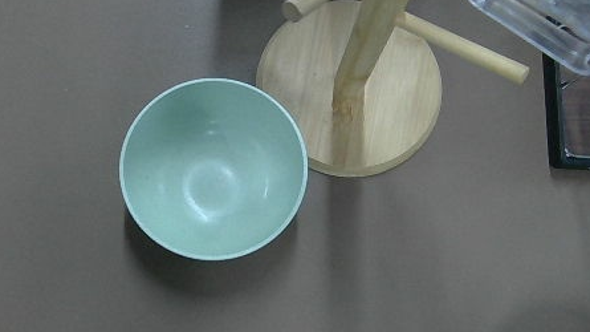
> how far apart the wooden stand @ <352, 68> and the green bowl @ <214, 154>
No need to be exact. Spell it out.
twelve centimetres
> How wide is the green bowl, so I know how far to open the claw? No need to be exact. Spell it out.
thirteen centimetres
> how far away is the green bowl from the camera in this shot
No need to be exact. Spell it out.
forty-eight centimetres
